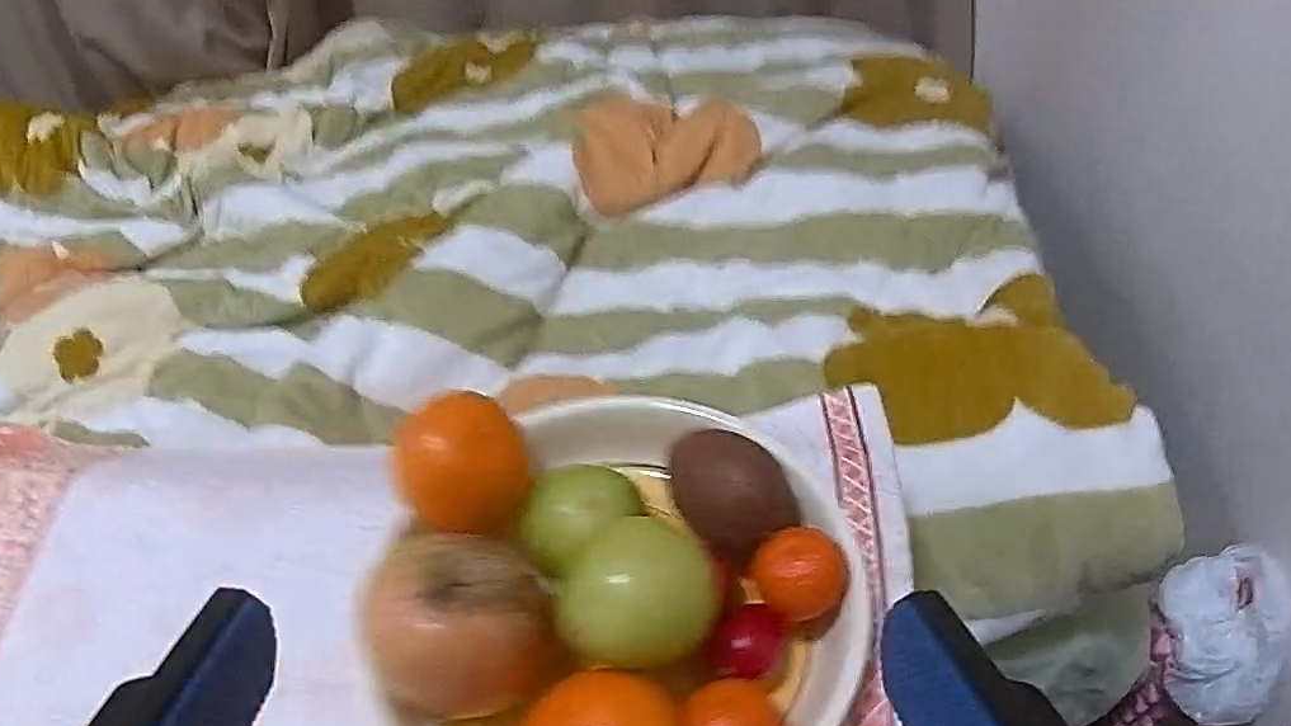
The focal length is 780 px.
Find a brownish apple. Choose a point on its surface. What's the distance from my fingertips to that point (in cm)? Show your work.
Where the fingertips would meet: pixel (578, 604), depth ≈ 12.9 cm
Brownish apple: pixel (462, 641), depth ≈ 24.6 cm
Ahead = object depth − fingertip depth = 24.6 − 12.9 = 11.7 cm
Right of the fingertips ≈ -3.7 cm
Down from the fingertips ≈ 4.6 cm
Straight-line distance = √(ahead² + right² + down²) = √(11.7² + (-3.7)² + 4.6²) = 13.1 cm
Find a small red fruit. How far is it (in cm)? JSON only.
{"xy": [747, 641], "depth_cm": 26.7}
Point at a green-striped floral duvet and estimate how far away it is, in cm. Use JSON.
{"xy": [569, 232], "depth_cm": 78.5}
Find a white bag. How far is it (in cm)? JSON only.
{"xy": [1218, 635], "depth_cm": 45.7}
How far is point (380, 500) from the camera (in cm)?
37.7
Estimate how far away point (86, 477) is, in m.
0.420
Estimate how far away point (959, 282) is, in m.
0.651
